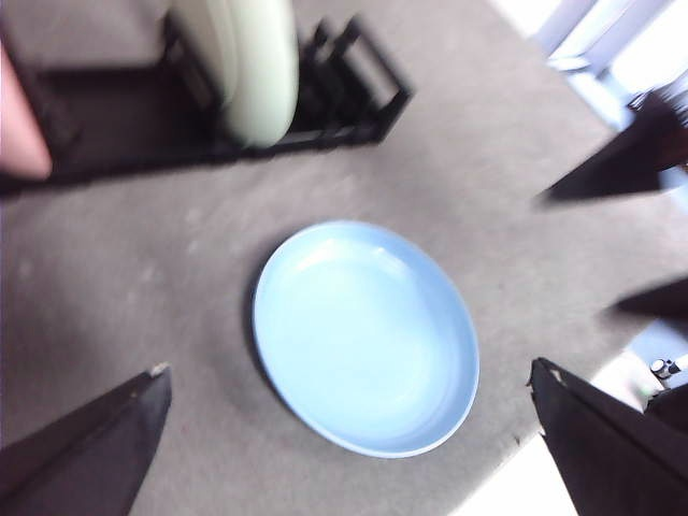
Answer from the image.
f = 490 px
Checking: how far is the point at [261, 200] from my camera right now?
[A] 0.241 metres
[B] 0.131 metres
[C] 0.445 metres
[C]
Which object, the point at [380, 468] or the point at [624, 418], has more distance to the camera?
[A] the point at [380, 468]
[B] the point at [624, 418]
[A]
Which is closer to the camera if you compare the point at [157, 468] and the point at [213, 198]?
[A] the point at [157, 468]
[B] the point at [213, 198]
[A]
Is the point at [377, 276] less than 0.79 metres from the camera?
[A] Yes
[B] No
[A]
What is the direct line distance between the point at [624, 418] and the point at [261, 200]?
[A] 0.389 metres
[B] 0.561 metres
[A]
More than 0.29 metres between the camera and the point at [202, 40]?
[A] Yes
[B] No
[A]
Next, the distance between the point at [157, 468] and the point at [202, 40].
[A] 0.151 metres
[B] 0.307 metres
[C] 0.074 metres
[B]
What is the direct line distance between the point at [377, 276] and the point at [380, 468]?
[A] 0.235 metres
[B] 0.164 metres
[B]
